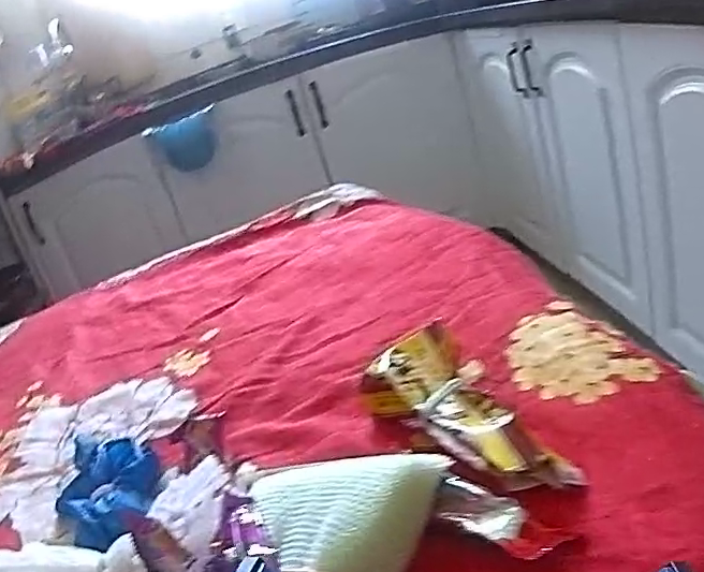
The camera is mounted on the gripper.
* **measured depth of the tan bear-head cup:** not in this picture
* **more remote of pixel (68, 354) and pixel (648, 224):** pixel (648, 224)
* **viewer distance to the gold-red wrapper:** 296 millimetres
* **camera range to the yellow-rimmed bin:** no yellow-rimmed bin in this image
